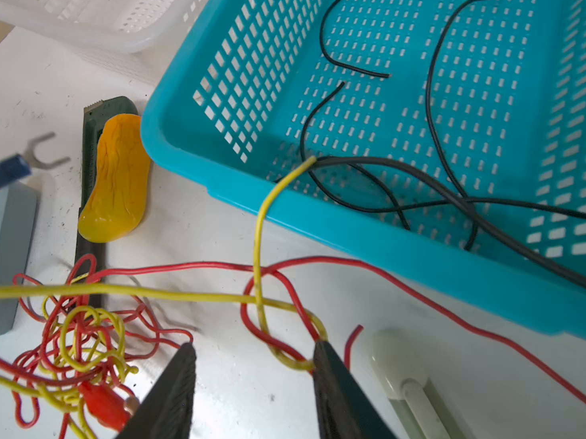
In the picture, is moving to the orange-yellow rubbery grip at pixel <116, 180> from the centre a move towards or away from the right edge? Answer in JSON.
=> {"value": "away from"}
On a centred gripper, which side is a bumper pad against the orange-yellow rubbery grip at pixel <116, 180> least needed, left or right? Answer in JSON.
=> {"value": "right"}
